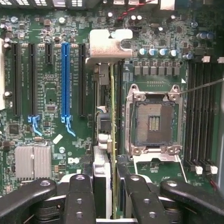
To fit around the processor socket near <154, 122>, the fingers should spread 8 centimeters.
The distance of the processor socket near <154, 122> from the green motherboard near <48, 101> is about 14 centimeters.
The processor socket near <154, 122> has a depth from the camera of 28 centimeters.
